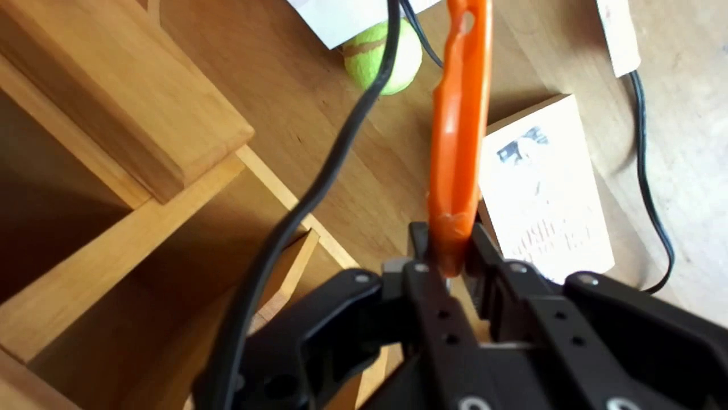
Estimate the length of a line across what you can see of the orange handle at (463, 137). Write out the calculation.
True size ≈ 1.5 cm
Edges: (433, 135), (480, 139)
Size in pixels = √((480 - 433)² + (139 - 135)²) = 47 px
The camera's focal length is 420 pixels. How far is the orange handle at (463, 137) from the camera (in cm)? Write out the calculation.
Depth = focal length × true size / size in pixels = 420 × 1.5 / 47 = 13.4 cm
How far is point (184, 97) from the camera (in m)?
0.215
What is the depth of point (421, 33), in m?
0.339
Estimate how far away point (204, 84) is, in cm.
23.6
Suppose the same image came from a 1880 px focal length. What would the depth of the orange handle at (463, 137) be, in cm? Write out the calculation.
Depth = focal length × true size / size in pixels = 1880 × 1.5 / 47 = 60.0 cm
